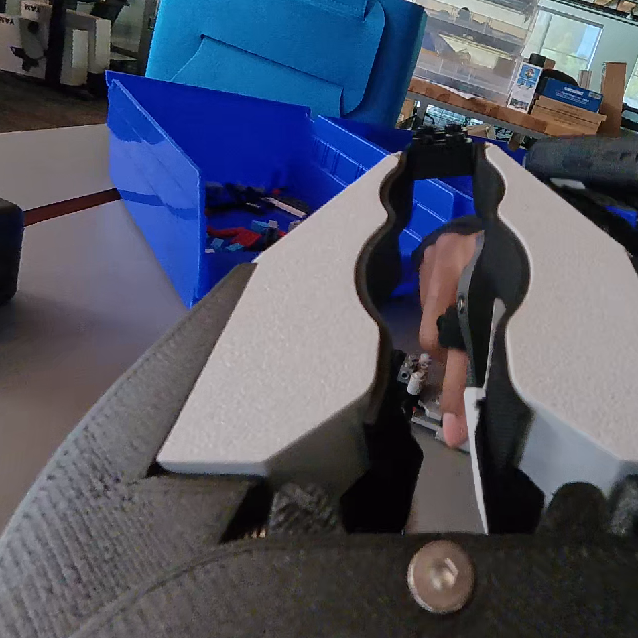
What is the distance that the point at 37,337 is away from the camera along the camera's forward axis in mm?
343

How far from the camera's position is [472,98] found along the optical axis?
1.588 metres

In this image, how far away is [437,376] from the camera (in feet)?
1.261

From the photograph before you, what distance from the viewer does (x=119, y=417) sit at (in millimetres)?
80

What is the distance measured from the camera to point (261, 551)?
6.0 centimetres

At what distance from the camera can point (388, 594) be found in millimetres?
55

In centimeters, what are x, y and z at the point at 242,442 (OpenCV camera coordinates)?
(-0.8, 1.4, 7.4)

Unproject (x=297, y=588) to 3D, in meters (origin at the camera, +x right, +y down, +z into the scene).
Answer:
(-0.001, 0.023, 0.057)

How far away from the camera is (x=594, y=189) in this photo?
0.677 ft

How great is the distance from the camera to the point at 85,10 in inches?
171.84

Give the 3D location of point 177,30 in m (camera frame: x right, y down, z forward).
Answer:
(-0.171, -0.366, 0.669)

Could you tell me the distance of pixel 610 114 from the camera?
5.424 feet
